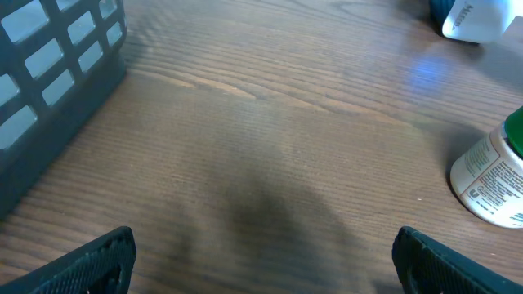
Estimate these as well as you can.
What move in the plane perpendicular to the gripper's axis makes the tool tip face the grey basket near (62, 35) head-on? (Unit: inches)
4.7 inches left, then 2.5 inches up
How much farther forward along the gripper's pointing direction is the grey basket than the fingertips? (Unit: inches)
3.9 inches
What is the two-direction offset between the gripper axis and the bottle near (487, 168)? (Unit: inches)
6.5 inches right, then 1.1 inches down
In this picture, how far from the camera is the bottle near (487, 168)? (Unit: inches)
7.6 inches
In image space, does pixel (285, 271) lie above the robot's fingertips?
no
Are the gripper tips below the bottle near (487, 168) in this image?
yes
